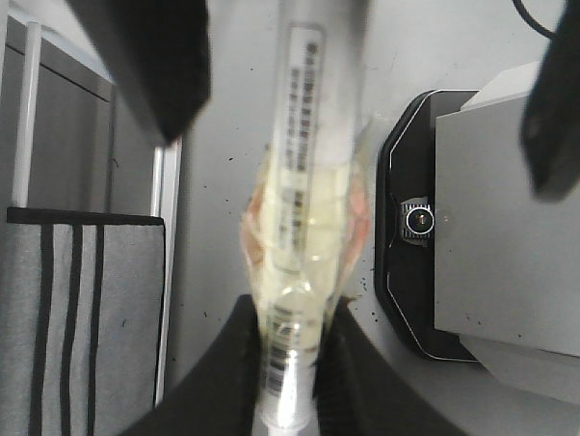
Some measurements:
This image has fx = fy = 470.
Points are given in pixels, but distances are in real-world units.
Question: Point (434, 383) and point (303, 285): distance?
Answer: approximately 0.987 m

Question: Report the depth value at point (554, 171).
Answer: approximately 0.070 m

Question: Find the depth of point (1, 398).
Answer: approximately 0.336 m

